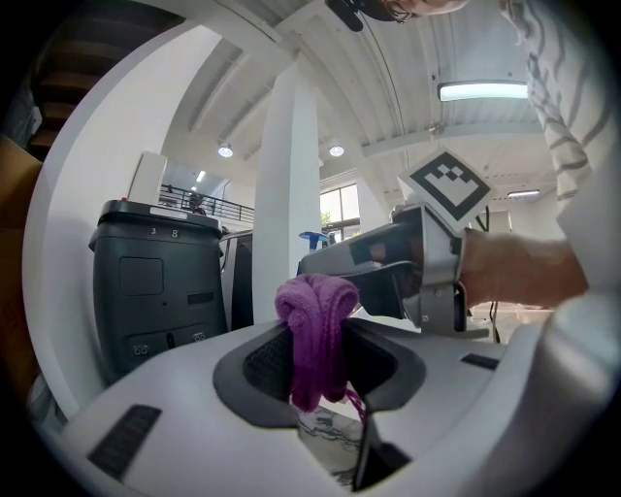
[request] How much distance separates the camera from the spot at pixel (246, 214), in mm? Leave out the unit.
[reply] 5463
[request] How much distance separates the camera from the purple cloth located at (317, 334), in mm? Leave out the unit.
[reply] 78
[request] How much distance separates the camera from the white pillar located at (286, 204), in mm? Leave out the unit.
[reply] 502
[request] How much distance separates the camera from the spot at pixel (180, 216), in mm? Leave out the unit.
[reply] 391
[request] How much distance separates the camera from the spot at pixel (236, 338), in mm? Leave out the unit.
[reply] 62
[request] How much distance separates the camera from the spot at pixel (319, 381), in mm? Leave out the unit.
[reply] 74
